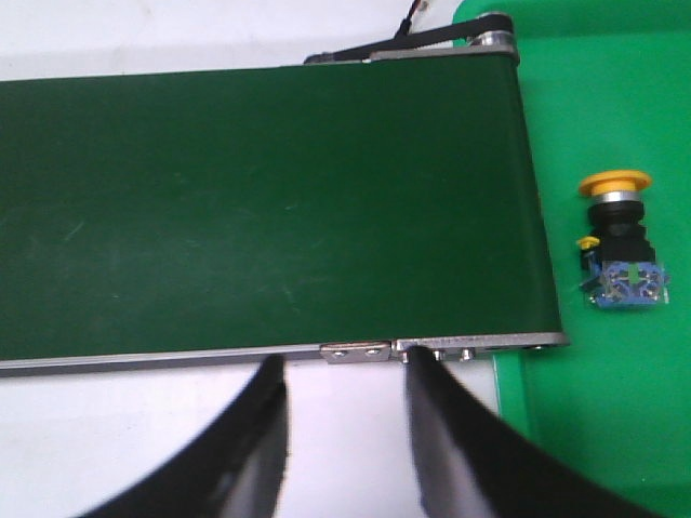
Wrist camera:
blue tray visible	No
button (x, y)	(619, 241)
more distant: the spot at (142, 268) or the spot at (579, 482)	spot at (142, 268)
distance from camera to the spot at (117, 201) (cm)	26.2
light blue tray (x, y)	Not in view
distance from camera to the green conveyor belt @ (258, 203) (cm)	26.1
